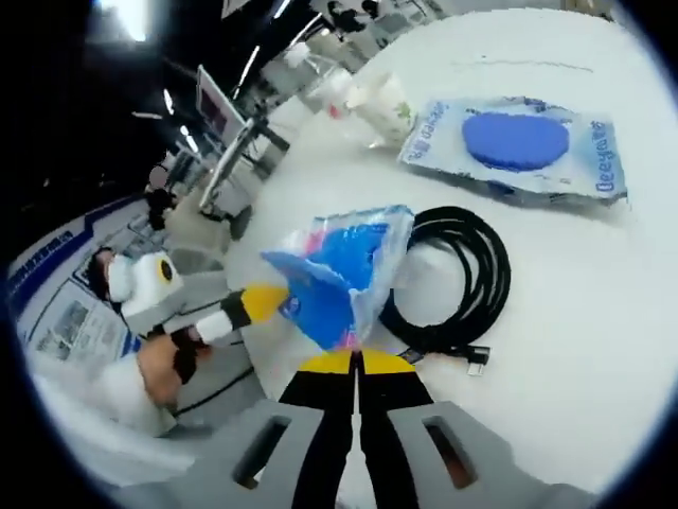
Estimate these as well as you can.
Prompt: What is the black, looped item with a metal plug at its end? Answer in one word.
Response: Cable

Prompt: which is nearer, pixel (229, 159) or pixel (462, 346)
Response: pixel (462, 346)

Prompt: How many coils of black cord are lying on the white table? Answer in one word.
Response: One

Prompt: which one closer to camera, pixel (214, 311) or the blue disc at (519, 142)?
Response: blue disc at (519, 142)

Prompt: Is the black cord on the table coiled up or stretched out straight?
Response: Coiled up

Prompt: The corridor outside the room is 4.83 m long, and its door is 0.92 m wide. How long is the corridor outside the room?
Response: The corridor outside the room is 4.83 m long.

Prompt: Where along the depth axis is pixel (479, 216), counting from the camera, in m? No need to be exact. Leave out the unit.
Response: 0.14

